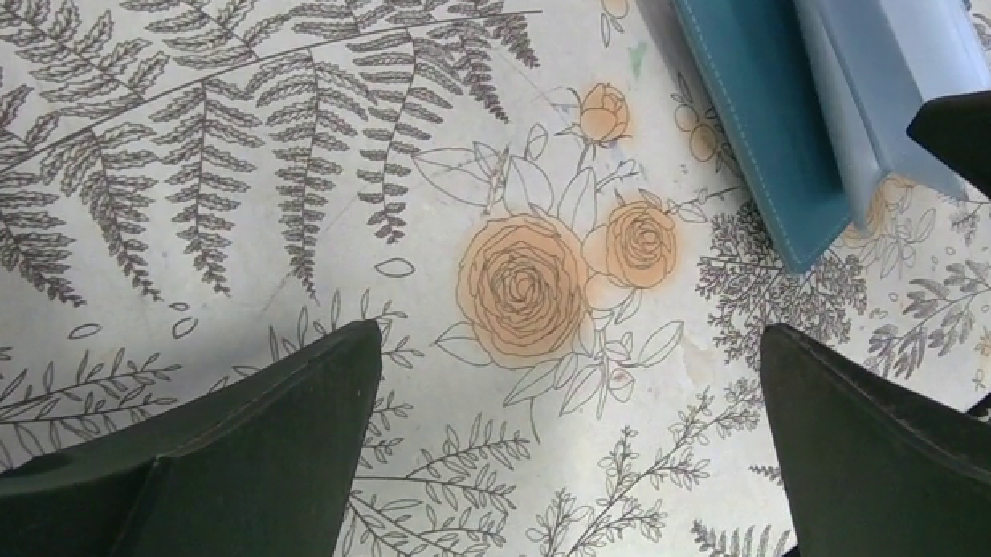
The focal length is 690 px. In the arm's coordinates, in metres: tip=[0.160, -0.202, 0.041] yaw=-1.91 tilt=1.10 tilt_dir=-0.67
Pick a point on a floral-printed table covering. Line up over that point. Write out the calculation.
Floral-printed table covering: at (301, 93)
Spot straight below the gripper: (499, 336)
Error right in the picture ≈ -0.052 m
Error up in the picture ≈ 0.055 m
Picture right, in the arm's axes = (cos(yaw), sin(yaw)) = (cos(-1.91), sin(-1.91)) = (-0.333, -0.943)
Picture up, in the arm's axes = (-sin(yaw), cos(yaw)) = (0.943, -0.333)
Move = error right × picture right + error up × picture up = -0.052 × (-0.333, -0.943) + 0.055 × (0.943, -0.333) = (0.069, 0.031) m
Target = tip + move = (0.160, -0.202) + (0.069, 0.031) = (0.229, -0.171) m
Distance to move = √(0.069² + 0.031²) = 0.076 m
Lined up to begin with (within 0.02 m)? 0.076 ≥ 0.02, so no
